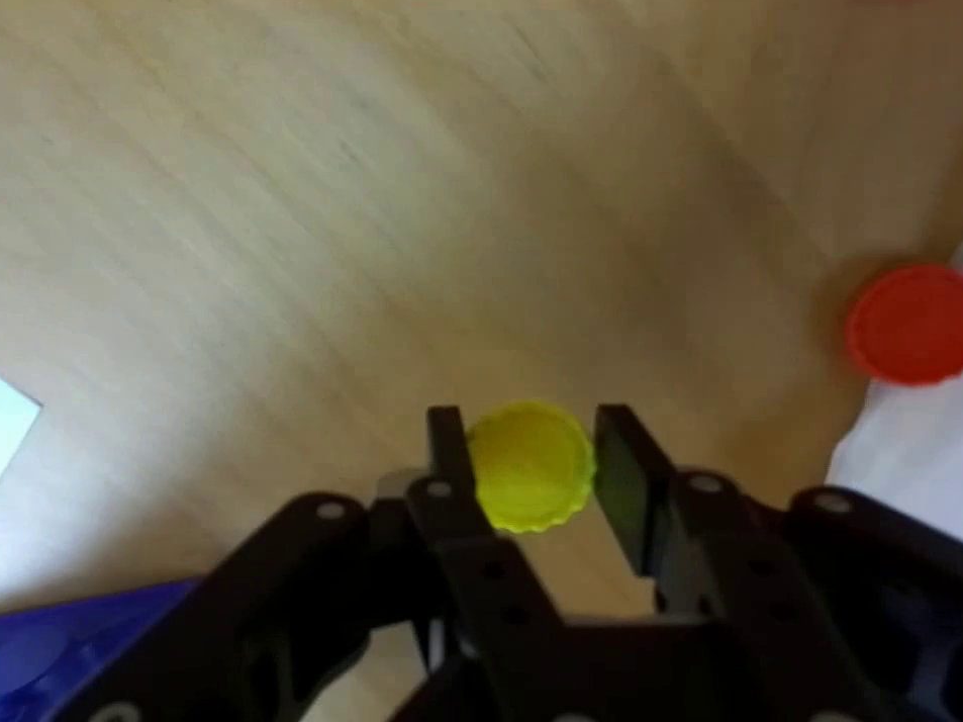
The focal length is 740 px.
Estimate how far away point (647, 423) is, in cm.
20.8
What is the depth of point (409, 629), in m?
0.239
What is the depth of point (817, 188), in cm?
18.2
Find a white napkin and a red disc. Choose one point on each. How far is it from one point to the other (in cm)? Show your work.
White napkin: at (941, 449), depth ≈ 20.3 cm
Red disc: at (922, 325), depth ≈ 18.5 cm
Gap across the image ≈ 3.8 cm
Depth gap = 20.3 − 18.5 = 1.8 cm
Straight-line distance = √(gap across the image² + depth gap²) = √(3.8² + 1.8²) = 4.2 cm
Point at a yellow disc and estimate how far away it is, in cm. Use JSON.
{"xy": [532, 470], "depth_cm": 16.1}
